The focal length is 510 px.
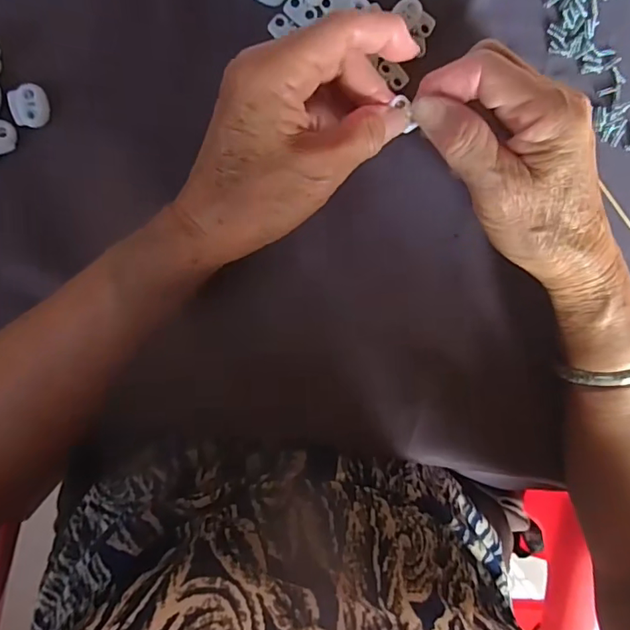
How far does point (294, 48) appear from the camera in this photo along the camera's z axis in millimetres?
208

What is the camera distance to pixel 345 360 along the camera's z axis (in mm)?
323

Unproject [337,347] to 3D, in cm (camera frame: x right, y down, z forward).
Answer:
(1.5, 2.0, 32.5)

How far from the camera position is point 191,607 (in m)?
0.208

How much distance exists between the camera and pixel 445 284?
309 millimetres

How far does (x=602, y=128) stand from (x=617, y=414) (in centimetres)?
17.1

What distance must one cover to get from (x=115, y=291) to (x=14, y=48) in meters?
0.155

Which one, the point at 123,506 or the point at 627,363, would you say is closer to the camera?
the point at 627,363

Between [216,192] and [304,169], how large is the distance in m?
0.039

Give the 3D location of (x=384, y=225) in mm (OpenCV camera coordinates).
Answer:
(44, -56, 315)

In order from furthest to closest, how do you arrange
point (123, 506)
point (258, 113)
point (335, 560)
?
point (123, 506) → point (335, 560) → point (258, 113)

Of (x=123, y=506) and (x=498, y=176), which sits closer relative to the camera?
(x=498, y=176)

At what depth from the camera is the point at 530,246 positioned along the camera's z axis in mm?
240

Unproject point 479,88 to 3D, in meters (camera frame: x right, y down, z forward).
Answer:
(0.076, -0.105, 0.229)

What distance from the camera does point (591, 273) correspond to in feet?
0.793

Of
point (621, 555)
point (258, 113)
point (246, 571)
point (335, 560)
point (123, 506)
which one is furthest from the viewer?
point (123, 506)

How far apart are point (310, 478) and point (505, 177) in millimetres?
202

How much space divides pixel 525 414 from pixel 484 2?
0.806ft

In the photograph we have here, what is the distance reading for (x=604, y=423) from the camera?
0.915ft

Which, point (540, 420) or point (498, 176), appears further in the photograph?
point (540, 420)

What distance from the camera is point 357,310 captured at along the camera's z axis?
321mm

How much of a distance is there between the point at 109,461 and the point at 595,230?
0.336 meters

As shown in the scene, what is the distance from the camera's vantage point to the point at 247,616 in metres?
0.206
